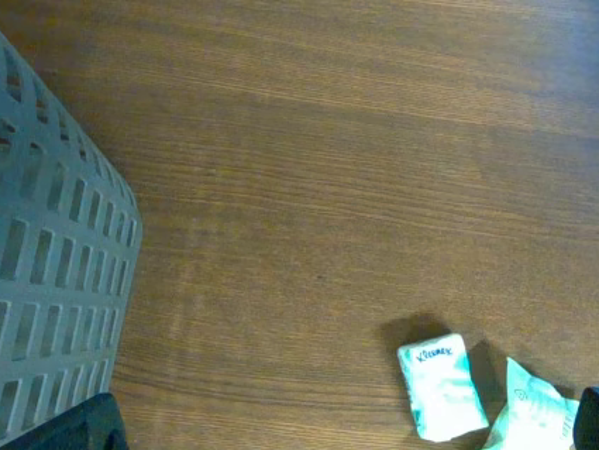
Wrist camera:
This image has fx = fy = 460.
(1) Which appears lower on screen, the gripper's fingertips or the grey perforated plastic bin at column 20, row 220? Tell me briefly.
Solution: In the photo, the gripper's fingertips appear lower than the grey perforated plastic bin at column 20, row 220.
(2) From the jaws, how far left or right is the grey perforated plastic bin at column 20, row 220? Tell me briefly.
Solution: 15.6cm to the left, roughly.
